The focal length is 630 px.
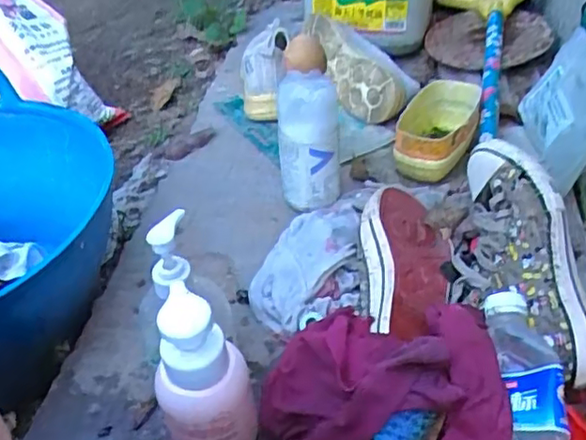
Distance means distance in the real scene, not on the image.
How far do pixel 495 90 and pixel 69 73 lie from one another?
59.8 centimetres

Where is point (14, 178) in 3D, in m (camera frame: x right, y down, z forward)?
(-0.344, -0.052, 0.772)

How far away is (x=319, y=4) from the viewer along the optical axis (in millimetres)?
998

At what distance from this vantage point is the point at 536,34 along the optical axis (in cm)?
94.4

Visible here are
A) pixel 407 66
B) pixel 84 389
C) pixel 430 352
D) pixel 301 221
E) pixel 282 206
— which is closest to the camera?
pixel 430 352

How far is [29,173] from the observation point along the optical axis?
0.77m

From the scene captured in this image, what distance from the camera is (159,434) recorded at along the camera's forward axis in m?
0.51

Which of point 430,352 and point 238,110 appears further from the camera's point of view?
point 238,110

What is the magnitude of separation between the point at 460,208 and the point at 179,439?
358 millimetres

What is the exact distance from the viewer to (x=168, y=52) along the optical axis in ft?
4.13

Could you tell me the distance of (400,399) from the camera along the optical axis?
17.64 inches

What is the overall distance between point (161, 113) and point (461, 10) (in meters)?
0.53

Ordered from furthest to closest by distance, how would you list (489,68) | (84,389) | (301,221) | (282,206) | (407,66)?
(407,66) → (489,68) → (282,206) → (301,221) → (84,389)

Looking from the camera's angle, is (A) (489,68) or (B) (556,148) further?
(A) (489,68)

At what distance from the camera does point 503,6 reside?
3.262ft

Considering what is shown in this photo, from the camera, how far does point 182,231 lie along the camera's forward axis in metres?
0.69

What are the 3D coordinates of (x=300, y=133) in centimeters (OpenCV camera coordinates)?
(0.8, -9.1, 66.2)

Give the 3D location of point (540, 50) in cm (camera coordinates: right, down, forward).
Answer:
(37.0, -25.3, 93.4)

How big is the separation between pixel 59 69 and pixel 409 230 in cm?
58.2

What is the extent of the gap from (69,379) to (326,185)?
325 mm

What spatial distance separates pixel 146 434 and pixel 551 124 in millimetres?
526

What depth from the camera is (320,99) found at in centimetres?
63.5

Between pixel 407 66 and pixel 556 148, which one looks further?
pixel 407 66
